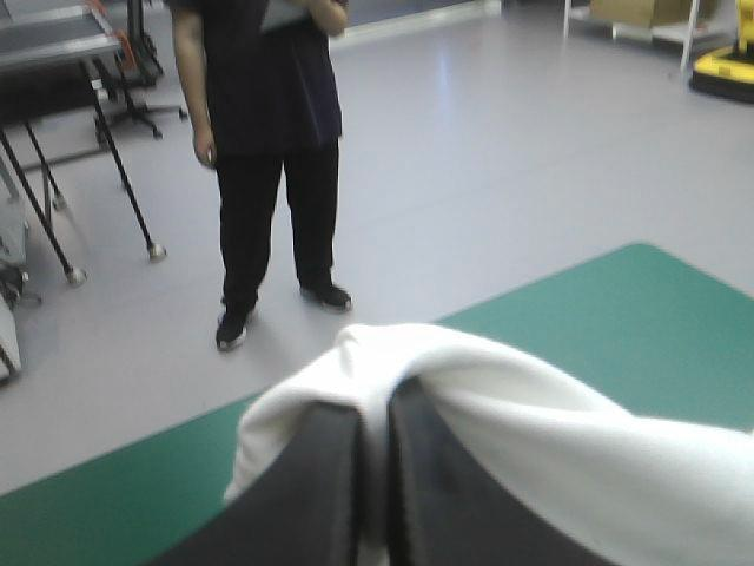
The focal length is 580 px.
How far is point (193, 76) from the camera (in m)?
1.591
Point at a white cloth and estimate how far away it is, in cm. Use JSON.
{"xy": [616, 465], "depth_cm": 12.4}
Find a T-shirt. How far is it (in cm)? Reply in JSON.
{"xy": [271, 81], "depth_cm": 158.9}
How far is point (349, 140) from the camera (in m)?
3.640
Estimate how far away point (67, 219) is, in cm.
313.7
